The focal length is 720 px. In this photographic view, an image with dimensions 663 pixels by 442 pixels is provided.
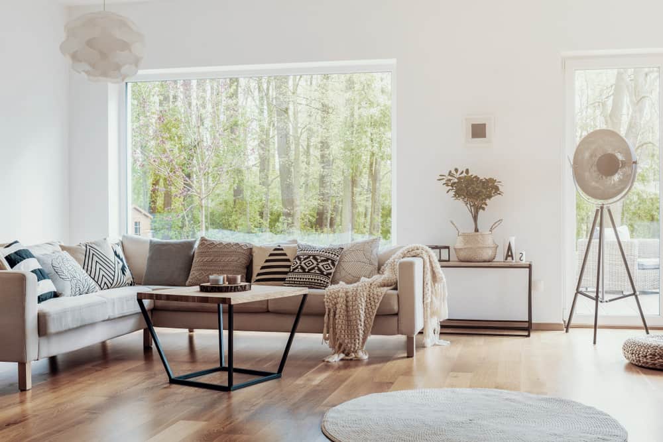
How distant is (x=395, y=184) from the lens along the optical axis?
6.25 m

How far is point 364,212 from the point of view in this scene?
21.0ft

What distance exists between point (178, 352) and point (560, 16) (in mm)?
4049

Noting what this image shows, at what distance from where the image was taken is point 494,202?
6.03m

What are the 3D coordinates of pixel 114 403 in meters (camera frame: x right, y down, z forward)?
(-1.07, 0.90, 3.52)

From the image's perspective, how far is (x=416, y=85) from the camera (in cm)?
614

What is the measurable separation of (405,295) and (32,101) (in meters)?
3.74

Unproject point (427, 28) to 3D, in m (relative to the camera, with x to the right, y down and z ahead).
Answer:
(0.82, -1.64, 6.12)

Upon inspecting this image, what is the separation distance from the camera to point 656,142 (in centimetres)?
596

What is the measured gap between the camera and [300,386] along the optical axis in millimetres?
3885

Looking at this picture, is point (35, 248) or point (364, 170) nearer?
point (35, 248)

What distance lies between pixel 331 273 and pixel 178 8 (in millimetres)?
3065

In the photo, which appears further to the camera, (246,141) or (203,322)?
(246,141)

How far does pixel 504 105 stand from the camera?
6.02 meters

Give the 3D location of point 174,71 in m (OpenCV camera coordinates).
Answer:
(-1.46, -1.40, 6.68)

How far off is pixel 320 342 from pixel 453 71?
255cm

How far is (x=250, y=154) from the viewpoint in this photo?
662cm

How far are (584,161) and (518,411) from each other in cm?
277

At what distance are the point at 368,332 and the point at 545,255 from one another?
2040 millimetres

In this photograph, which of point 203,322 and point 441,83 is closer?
point 203,322

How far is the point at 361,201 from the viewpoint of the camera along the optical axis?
639cm
